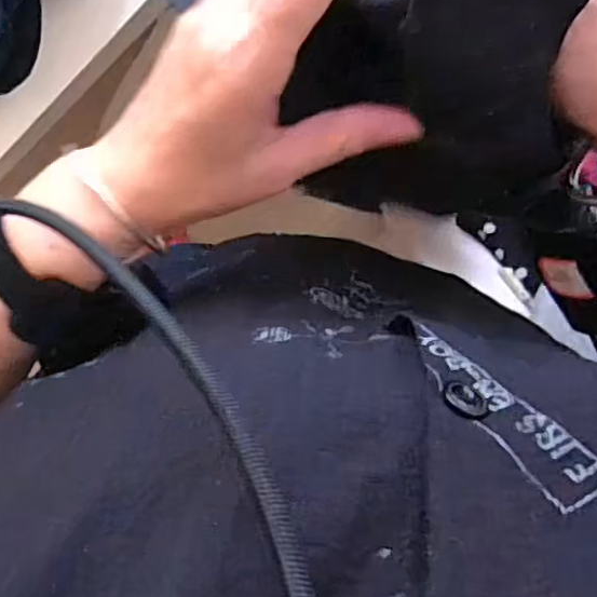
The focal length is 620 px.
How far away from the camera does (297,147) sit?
9.65 inches

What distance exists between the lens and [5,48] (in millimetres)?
454

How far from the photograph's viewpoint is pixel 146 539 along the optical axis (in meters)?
0.148

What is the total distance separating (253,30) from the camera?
204 millimetres

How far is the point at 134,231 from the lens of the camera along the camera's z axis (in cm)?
25.0

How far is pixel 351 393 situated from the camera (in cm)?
18.7

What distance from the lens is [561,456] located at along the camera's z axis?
7.04 inches
